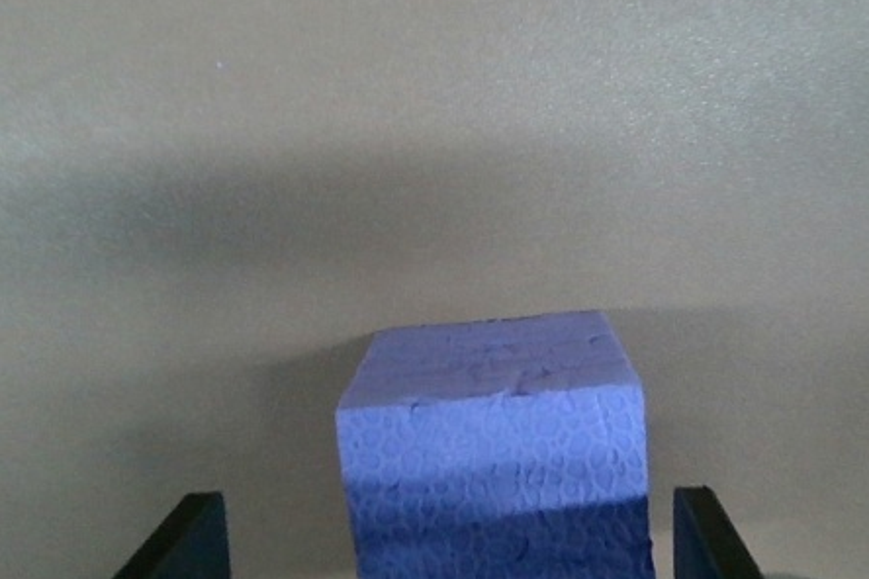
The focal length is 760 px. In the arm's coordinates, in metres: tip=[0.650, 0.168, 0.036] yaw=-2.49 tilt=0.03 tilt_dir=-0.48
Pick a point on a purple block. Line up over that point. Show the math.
Purple block: at (502, 495)
Where the gripper would land: (451, 497)
Error right in the picture ≈ 0.011 m
Error up in the picture ≈ 0.010 m
Picture right, in the arm's axes = (cos(yaw), sin(yaw)) = (cos(-2.49), sin(-2.49)) = (-0.795, -0.606)
Picture up, in the arm's axes = (-sin(yaw), cos(yaw)) = (0.606, -0.795)
Move = error right × picture right + error up × picture up = 0.011 × (-0.795, -0.606) + 0.010 × (0.606, -0.795) = (-0.003, -0.015) m
Target = tip + move = (0.650, 0.168) + (-0.003, -0.015) = (0.647, 0.153) m
Length of the move = √((-0.003)² + (-0.015)²) = 0.015 m
Lined up before moving (within 0.02 m)? 0.015 < 0.02, so yes
